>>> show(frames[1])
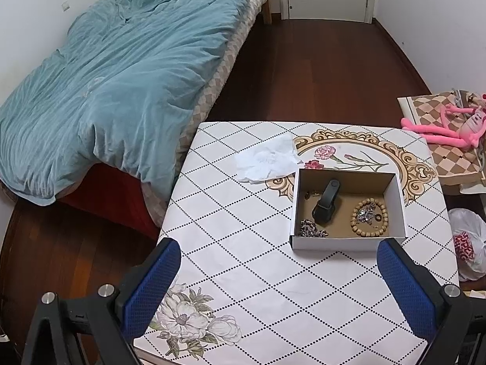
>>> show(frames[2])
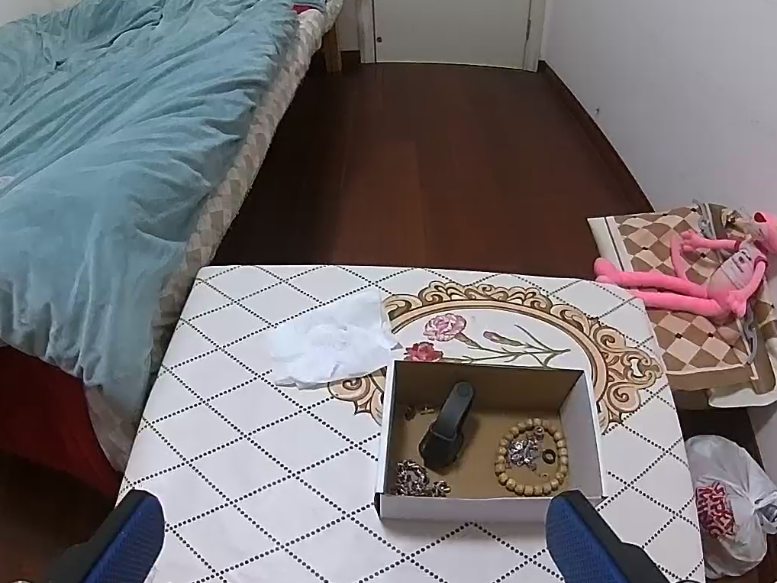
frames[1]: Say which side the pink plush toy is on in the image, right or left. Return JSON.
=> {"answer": "right"}
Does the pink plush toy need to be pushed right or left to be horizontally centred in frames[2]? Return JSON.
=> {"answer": "left"}
